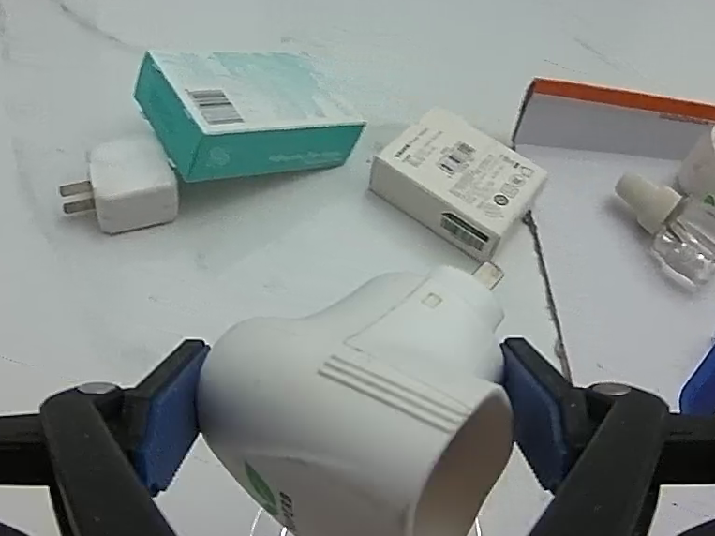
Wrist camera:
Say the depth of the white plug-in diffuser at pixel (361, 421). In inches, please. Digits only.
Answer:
4.2
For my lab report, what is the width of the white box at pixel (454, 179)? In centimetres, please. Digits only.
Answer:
7.5
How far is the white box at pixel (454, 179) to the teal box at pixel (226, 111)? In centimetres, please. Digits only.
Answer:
11.7
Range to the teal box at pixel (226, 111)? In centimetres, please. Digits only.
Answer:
31.6
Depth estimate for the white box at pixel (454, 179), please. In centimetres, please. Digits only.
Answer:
34.7
